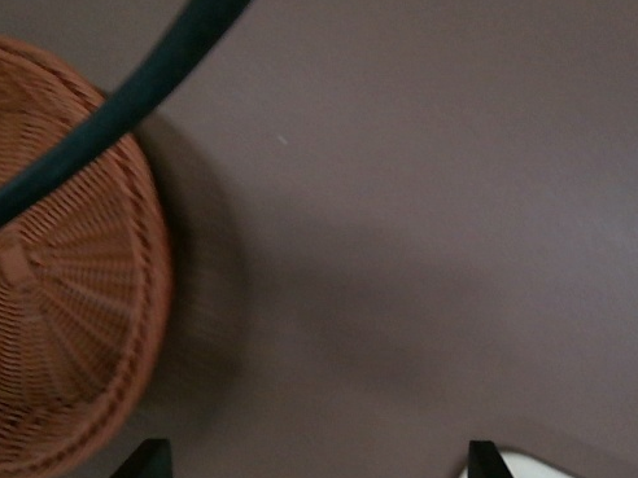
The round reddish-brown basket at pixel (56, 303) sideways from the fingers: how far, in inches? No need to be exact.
left by 8 inches
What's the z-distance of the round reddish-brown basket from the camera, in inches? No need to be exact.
14 inches
